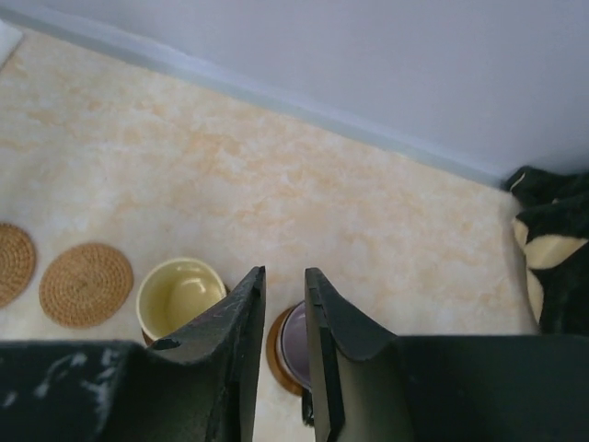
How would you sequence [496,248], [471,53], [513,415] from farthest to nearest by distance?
[496,248] > [471,53] > [513,415]

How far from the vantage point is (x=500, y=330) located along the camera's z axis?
0.475 m

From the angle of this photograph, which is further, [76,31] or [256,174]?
[76,31]

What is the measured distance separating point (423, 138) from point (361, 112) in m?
0.106

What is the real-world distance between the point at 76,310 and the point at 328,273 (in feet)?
0.979

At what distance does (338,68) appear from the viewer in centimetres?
48.7

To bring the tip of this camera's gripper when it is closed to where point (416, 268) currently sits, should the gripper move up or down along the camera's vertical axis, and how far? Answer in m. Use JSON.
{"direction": "down", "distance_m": 0.040}

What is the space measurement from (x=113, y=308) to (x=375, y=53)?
0.439 metres

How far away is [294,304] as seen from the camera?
17.61 inches

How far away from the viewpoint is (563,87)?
16.43 inches

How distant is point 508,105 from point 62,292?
59.3 centimetres

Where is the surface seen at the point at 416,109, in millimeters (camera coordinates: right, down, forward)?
(174, -164, 513)

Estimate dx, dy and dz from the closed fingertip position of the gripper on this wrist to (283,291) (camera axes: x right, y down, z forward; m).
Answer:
(-0.009, 0.064, 0.302)

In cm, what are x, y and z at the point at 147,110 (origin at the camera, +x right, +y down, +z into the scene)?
(-21.0, -16.2, 51.3)

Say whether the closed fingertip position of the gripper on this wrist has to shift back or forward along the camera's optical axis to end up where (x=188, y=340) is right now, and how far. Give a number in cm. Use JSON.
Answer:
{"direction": "back", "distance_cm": 7.3}

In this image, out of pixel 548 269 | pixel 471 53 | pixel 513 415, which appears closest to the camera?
pixel 513 415

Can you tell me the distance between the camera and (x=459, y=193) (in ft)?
1.777

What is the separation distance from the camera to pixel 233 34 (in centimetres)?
48.3

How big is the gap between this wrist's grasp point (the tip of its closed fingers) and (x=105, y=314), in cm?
34.3

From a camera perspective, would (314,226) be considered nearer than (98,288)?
No

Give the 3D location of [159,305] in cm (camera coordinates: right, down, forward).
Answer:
(-14.3, 8.6, 38.2)

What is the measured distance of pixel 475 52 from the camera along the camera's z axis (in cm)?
41.1

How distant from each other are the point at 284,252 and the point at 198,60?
0.322 metres

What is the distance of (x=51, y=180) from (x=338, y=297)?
484 millimetres

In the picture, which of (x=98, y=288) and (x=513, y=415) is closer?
(x=513, y=415)

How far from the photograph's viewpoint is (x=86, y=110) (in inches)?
19.67

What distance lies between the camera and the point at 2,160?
1.498 feet
